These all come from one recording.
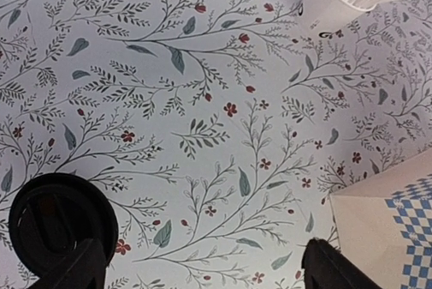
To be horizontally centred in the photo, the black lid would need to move right.
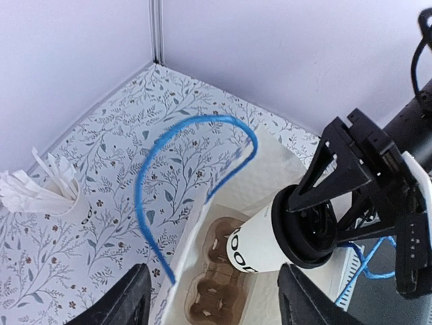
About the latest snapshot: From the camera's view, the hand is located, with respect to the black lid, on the left.
